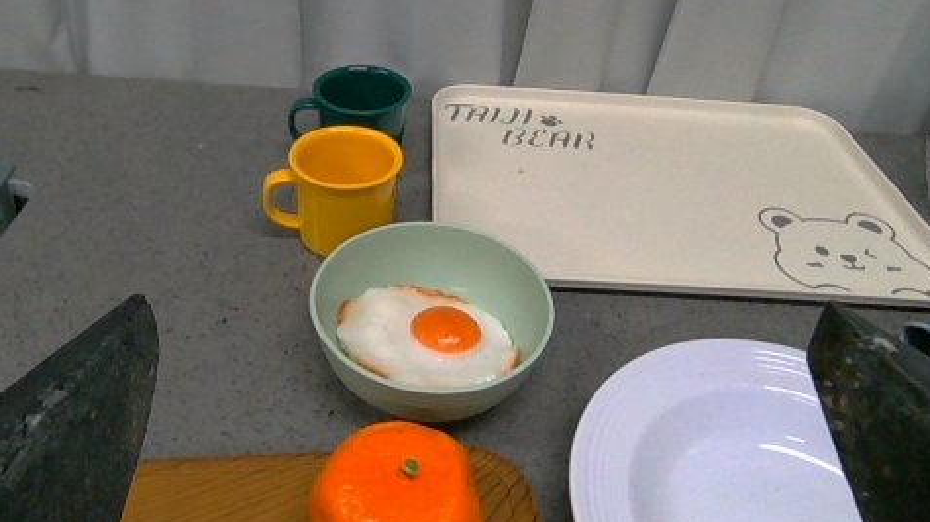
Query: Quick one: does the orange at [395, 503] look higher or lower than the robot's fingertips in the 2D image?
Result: lower
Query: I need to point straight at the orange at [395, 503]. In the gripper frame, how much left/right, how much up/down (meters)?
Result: 0.014 meters to the left; 0.202 meters down
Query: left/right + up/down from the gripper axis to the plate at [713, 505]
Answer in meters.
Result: 0.146 meters to the right; 0.271 meters down
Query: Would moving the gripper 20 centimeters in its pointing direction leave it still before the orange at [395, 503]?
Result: no
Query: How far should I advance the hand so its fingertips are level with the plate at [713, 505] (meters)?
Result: approx. 0.179 meters
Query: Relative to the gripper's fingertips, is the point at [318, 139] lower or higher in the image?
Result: higher
